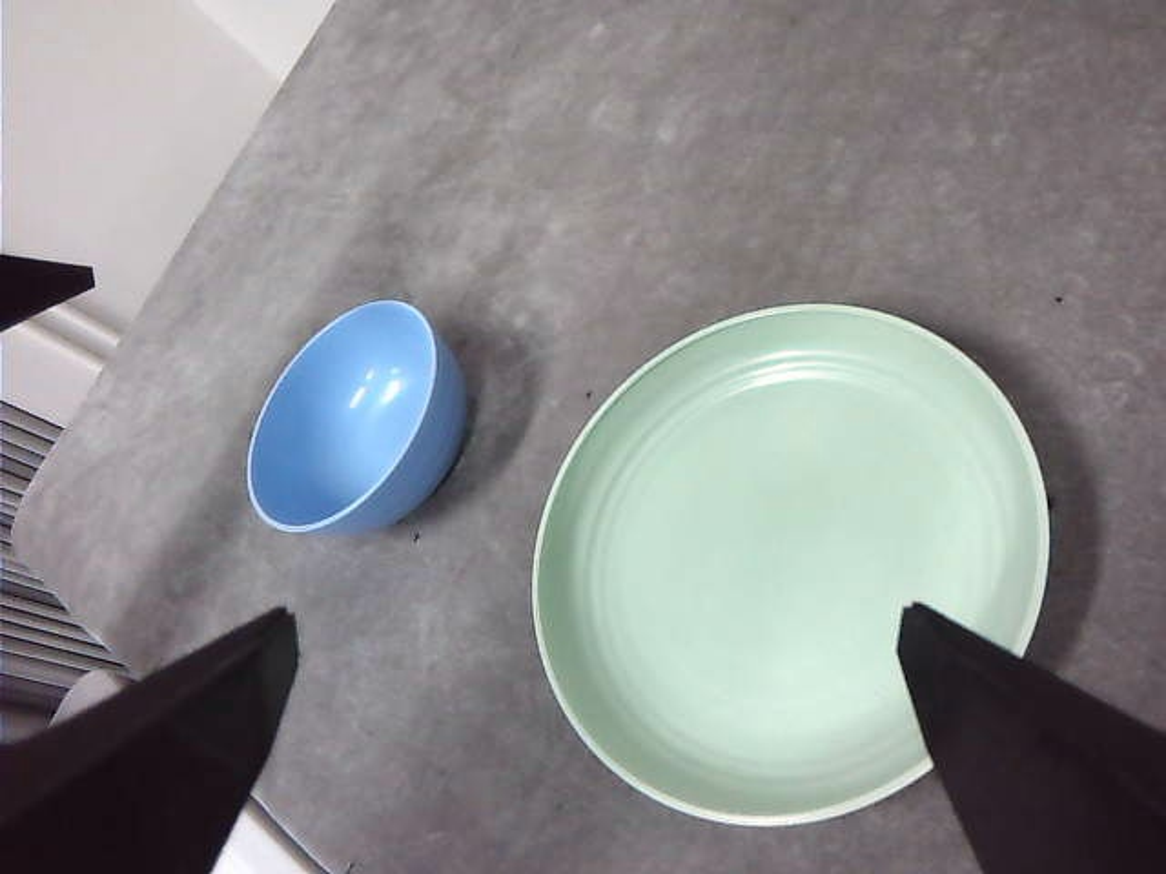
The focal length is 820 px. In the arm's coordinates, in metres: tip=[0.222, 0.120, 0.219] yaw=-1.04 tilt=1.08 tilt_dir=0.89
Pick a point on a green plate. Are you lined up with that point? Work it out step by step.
Green plate: at (811, 468)
Spot straight below the gripper: (946, 830)
Error right in the image ≈ -0.018 m
Error up in the image ≈ 0.133 m
Image right, in the arm's axes = (cos(yaw), sin(yaw)) = (cos(-1.04), sin(-1.04)) = (0.506, -0.862)
Image up, in the arm's axes = (-sin(yaw), cos(yaw)) = (0.862, 0.506)
Move = error right × image right + error up × image up = -0.018 × (0.506, -0.862) + 0.133 × (0.862, 0.506) = (0.106, 0.083) m
Target = tip + move = (0.222, 0.120) + (0.106, 0.083) = (0.328, 0.203) m
Length of the move = √(0.106² + 0.083²) = 0.135 m
Lined up (within 0.02 m)? 0.135 ≥ 0.02, so no
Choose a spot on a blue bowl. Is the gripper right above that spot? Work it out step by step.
Blue bowl: at (357, 432)
Spot straight below the gripper: (946, 830)
Error right in the image ≈ -0.279 m
Error up in the image ≈ 0.236 m
Image right, in the arm's axes = (cos(yaw), sin(yaw)) = (cos(-1.04), sin(-1.04)) = (0.506, -0.862)
Image up, in the arm's axes = (-sin(yaw), cos(yaw)) = (0.862, 0.506)
Move = error right × image right + error up × image up = -0.279 × (0.506, -0.862) + 0.236 × (0.862, 0.506) = (0.062, 0.360) m
Target = tip + move = (0.222, 0.120) + (0.062, 0.360) = (0.284, 0.480) m
Length of the move = √(0.062² + 0.360²) = 0.365 m
Lined up (within 0.02 m)? 0.365 ≥ 0.02, so no
